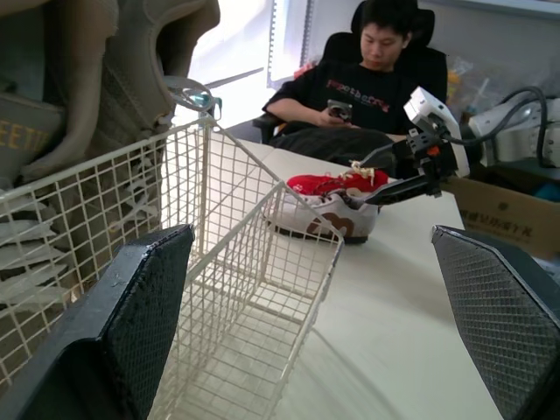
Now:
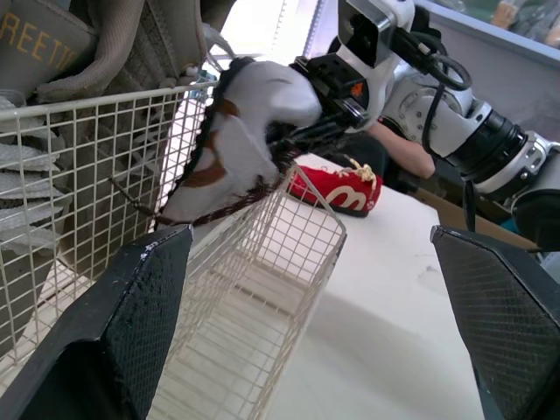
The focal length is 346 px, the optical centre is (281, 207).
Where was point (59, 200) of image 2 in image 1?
[59, 260]
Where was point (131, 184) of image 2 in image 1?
[127, 231]
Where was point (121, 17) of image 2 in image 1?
[82, 93]
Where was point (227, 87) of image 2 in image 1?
moved
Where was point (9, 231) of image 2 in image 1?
[20, 295]
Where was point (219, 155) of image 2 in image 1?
moved
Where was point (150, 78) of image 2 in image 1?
[127, 134]
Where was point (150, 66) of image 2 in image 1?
[123, 124]
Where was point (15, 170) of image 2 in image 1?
[15, 242]
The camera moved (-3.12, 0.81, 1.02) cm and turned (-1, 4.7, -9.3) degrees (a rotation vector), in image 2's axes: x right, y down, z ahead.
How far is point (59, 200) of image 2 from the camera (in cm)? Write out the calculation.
Same point in image 1: (59, 260)
Lens distortion: small
With the camera's turn undone = (59, 260) rotated by (1, -4.7, 9.3) degrees = (11, 216)
Disparity in x = 11 - 59 = -48 px
Pixels from centre = 11 - 281 = -270 px
Depth = (focal length * move right - pixels from centre * move ahead) / disparity = (346 * (-3.12) - (-270) * 1.02) / (-48) = (-1079.52 - (-275.4)) / (-48) = -804.12 / (-48) = 16.8 cm
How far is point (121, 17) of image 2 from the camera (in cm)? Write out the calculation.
Same point in image 1: (82, 93)
Lens distortion: small
With the camera's turn undone = (82, 93) rotated by (1, -4.7, 9.3) degrees = (64, 45)
Disparity in x = 64 - 121 = -57 px
Pixels from centre = 64 - 281 = -217 px
Depth = (focal length * move right - pixels from centre * move ahead) / disparity = (346 * (-3.12) - (-217) * 1.02) / (-57) = (-1079.52 - (-221.34)) / (-57) = -858.18 / (-57) = 15.1 cm
